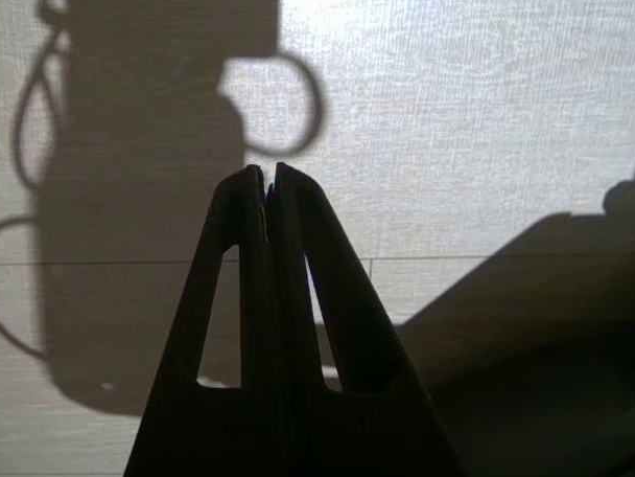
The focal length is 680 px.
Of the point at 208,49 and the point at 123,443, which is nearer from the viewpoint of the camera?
the point at 208,49

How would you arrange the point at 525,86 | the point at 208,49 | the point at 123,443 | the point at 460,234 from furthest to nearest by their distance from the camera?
the point at 123,443, the point at 460,234, the point at 525,86, the point at 208,49

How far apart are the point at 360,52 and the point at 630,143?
0.187m

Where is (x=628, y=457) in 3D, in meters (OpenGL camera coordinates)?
(0.135, -0.096, -0.329)

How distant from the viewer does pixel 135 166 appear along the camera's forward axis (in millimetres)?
438

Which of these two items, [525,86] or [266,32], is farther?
[525,86]

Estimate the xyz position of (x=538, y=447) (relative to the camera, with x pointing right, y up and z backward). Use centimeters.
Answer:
(12.7, -12.2, -43.1)

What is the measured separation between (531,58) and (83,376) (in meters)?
0.381

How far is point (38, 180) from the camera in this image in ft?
1.420

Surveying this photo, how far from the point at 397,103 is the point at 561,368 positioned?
0.222 m

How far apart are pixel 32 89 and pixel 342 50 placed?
0.643ft

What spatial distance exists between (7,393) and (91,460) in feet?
0.293

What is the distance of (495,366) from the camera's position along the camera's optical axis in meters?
0.536

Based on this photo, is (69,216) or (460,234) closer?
(69,216)

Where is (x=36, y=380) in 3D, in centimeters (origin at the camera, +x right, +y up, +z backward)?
(-21.5, -10.9, -49.9)

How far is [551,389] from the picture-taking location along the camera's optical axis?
1.593ft

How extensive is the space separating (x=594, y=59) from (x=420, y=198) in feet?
0.439

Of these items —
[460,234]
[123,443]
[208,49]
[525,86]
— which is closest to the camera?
[208,49]

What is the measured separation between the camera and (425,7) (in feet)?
1.383

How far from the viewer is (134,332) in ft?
1.610

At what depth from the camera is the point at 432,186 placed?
0.471 m

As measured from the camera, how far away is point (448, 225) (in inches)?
19.09

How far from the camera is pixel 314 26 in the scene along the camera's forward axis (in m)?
0.417
